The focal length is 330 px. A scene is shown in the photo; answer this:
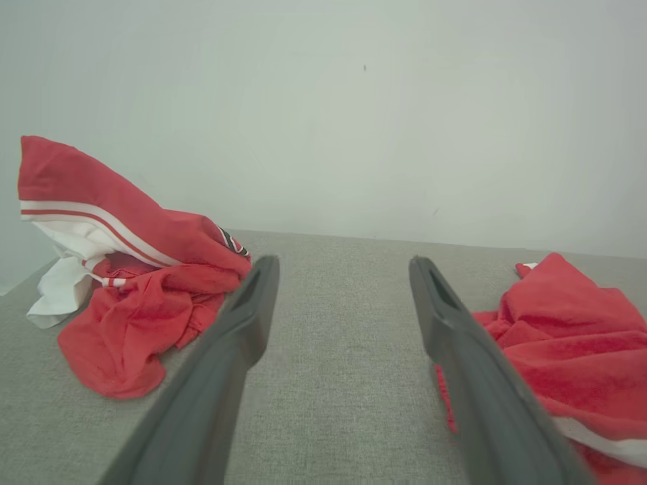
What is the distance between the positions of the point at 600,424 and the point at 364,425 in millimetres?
138

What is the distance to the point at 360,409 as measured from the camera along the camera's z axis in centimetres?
22.8

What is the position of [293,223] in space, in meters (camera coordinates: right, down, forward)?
(-0.064, -0.038, 0.688)

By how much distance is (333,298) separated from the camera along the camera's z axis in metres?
0.337

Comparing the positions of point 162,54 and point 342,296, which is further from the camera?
point 162,54

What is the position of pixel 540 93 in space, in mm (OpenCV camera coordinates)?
(403, -278, 599)

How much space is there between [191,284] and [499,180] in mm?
627

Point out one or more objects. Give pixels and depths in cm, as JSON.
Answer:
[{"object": "banded garment", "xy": [608, 364], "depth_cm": 21.2}]

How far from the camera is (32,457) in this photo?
189 millimetres

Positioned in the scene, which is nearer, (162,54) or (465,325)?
(465,325)

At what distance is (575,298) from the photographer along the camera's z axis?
0.305 metres

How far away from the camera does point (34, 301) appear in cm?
32.5

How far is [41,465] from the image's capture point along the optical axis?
7.31 inches

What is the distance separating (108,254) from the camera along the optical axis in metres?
0.284

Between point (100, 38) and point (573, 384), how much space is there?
30.76 inches

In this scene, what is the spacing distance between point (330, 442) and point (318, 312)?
12.7 centimetres

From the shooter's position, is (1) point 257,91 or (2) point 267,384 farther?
(1) point 257,91

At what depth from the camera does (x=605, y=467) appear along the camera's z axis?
0.573 ft
